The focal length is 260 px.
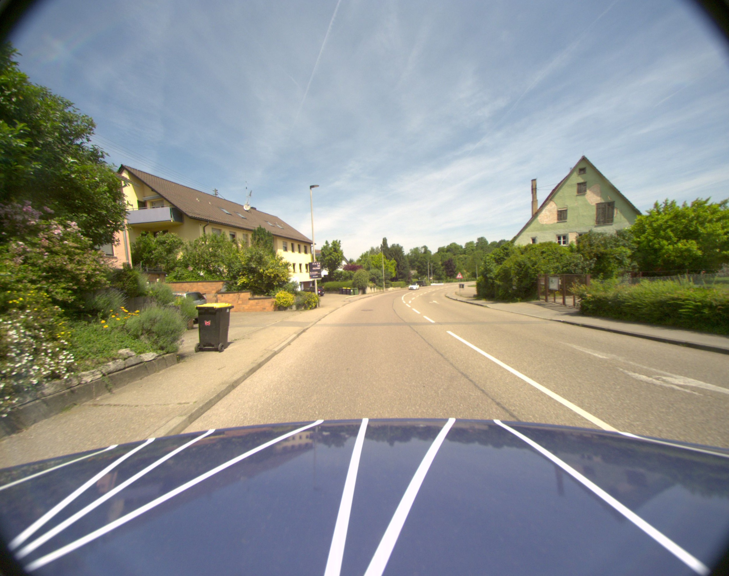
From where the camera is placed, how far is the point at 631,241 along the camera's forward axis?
16234 mm

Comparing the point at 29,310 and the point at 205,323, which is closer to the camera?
the point at 29,310

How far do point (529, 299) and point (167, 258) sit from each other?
83.0ft

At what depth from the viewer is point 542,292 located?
16464 mm

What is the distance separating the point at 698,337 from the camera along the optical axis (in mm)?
6393

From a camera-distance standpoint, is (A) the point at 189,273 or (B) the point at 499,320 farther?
(A) the point at 189,273

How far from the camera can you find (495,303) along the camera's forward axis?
19367 mm

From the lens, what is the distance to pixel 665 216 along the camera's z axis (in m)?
16.7

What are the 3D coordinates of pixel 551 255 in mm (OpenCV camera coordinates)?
(12262, -2316, 16915)

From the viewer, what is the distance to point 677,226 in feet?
52.3

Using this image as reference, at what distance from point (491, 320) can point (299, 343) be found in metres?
8.59

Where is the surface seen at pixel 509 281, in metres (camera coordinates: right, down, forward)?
(11.12, -0.76, 19.83)

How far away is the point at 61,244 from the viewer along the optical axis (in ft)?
14.3

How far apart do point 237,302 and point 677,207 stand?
28.7m

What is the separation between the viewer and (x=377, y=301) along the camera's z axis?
2582 centimetres

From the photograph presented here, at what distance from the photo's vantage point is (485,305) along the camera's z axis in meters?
18.8

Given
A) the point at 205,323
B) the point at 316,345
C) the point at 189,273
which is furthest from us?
the point at 189,273

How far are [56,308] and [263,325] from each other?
23.0 ft

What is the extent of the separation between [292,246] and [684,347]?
34634 millimetres

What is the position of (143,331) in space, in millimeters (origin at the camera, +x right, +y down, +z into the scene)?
(-3946, 725, 4541)

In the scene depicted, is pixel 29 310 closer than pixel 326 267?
Yes

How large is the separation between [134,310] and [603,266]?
23.7 m

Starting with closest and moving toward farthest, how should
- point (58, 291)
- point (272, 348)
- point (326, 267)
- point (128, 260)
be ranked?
1. point (58, 291)
2. point (272, 348)
3. point (128, 260)
4. point (326, 267)
